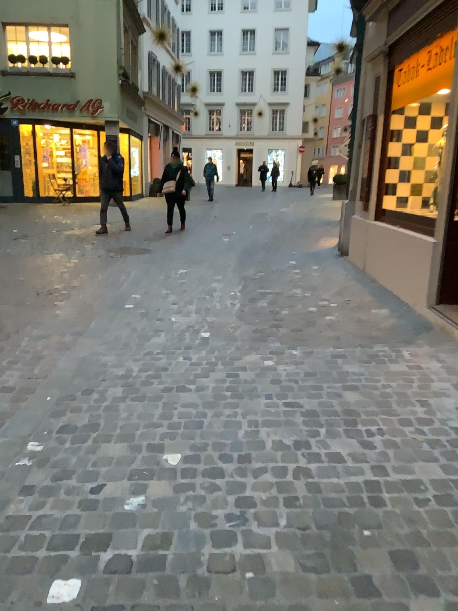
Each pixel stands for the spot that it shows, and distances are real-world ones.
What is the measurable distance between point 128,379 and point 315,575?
1.77 m

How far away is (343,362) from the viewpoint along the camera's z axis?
3326mm

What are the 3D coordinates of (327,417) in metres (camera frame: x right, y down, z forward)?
(0.51, 0.61, 2.62)

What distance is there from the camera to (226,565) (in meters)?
1.67

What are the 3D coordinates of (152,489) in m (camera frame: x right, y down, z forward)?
(-0.31, 0.77, 2.06)

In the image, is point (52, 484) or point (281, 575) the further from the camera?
point (52, 484)

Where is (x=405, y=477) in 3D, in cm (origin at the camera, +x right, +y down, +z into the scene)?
(74, 75, 212)

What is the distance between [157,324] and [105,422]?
1.59 metres

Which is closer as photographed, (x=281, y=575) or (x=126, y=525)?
(x=281, y=575)

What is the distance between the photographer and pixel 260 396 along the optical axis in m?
2.87

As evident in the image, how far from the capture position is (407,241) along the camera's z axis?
463 centimetres

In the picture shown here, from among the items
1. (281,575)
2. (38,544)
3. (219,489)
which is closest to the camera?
(281,575)

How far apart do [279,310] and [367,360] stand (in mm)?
1277

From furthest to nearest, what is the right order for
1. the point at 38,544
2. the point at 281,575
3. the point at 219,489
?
the point at 219,489, the point at 38,544, the point at 281,575

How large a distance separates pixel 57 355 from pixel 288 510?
83.2 inches

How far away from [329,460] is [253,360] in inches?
48.3

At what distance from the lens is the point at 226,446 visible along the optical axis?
237 cm

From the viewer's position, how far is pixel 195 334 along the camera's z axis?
12.8 feet

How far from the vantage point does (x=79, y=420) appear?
262cm

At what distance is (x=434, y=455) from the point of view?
7.43ft

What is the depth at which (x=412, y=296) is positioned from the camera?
4.55m

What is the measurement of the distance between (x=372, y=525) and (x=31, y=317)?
3271 mm

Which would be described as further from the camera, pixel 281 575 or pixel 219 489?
pixel 219 489
